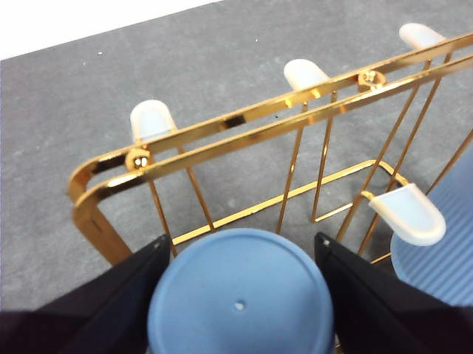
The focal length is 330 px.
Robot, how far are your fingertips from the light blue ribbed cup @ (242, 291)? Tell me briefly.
The separation between the fingertips and the light blue ribbed cup @ (242, 291) measures 1.4 inches.
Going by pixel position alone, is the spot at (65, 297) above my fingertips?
No.
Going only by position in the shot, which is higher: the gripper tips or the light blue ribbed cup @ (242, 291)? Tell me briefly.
In the shot, the gripper tips appear higher than the light blue ribbed cup @ (242, 291).
